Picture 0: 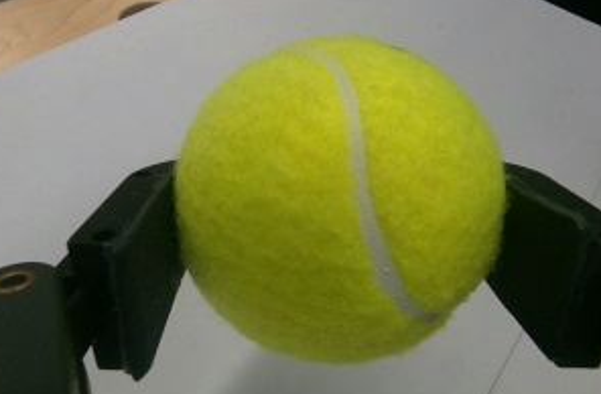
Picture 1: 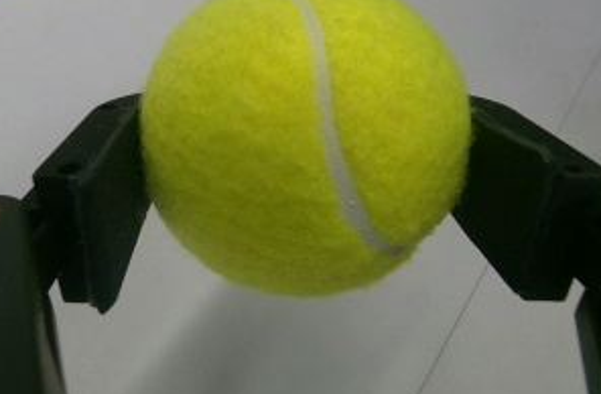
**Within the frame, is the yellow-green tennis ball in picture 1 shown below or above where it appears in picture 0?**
Above.

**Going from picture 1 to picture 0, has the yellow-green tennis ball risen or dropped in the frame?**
Dropped.

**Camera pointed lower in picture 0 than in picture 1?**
No.

